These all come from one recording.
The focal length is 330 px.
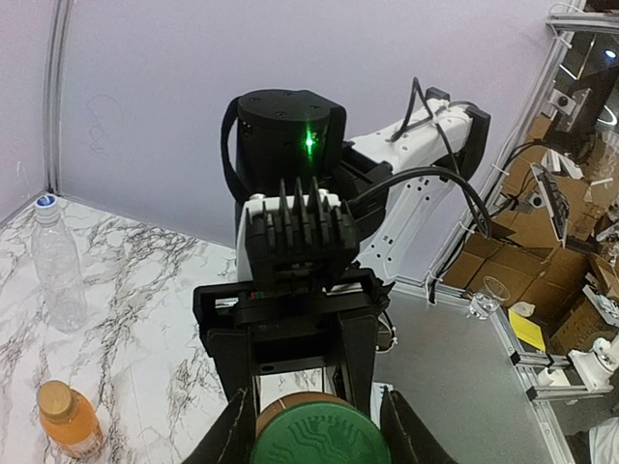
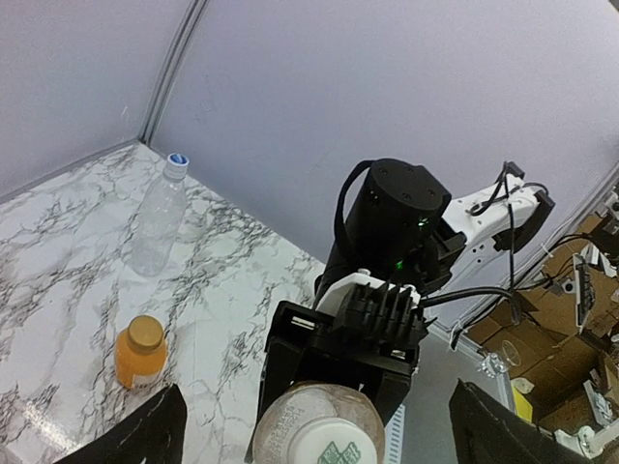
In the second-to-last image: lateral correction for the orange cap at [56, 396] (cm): left: 24.7
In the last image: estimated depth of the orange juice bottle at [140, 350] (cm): 29.7
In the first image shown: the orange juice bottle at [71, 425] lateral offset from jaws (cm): left: 24.1
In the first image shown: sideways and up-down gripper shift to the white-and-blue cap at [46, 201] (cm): left: 31.7 and up: 0.5
